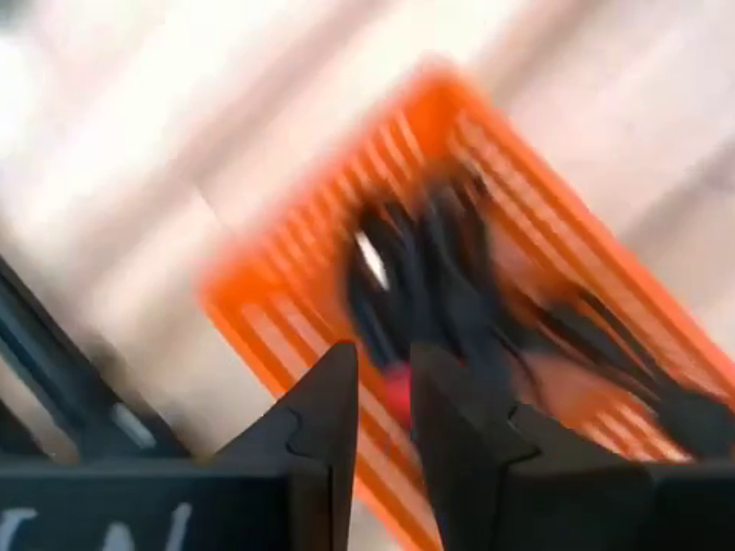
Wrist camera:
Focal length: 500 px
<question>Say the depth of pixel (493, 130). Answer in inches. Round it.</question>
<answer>6 in</answer>
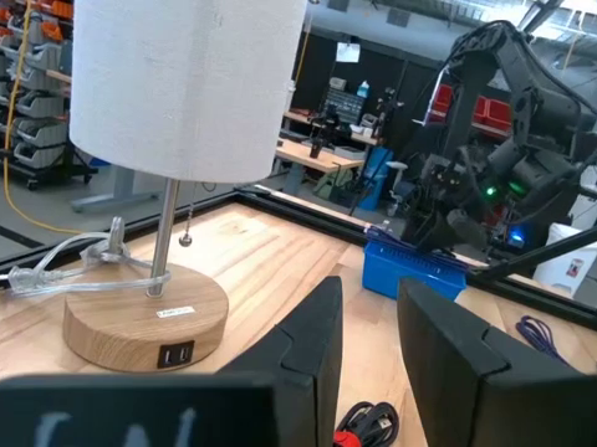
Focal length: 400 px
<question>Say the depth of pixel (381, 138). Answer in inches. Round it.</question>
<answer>182 in</answer>
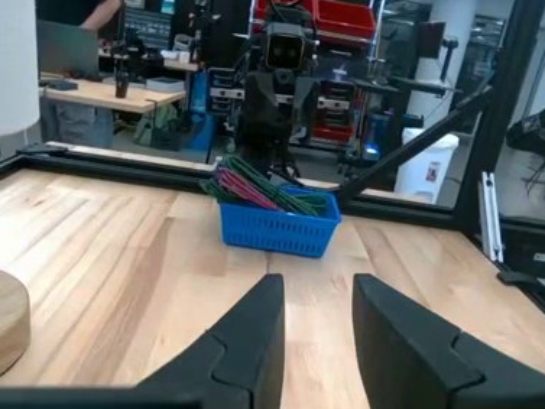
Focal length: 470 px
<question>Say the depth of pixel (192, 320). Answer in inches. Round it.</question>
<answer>17 in</answer>
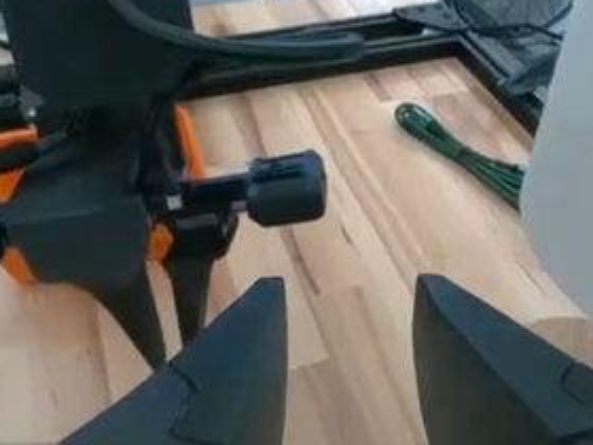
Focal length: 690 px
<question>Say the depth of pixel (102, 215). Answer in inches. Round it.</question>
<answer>10 in</answer>
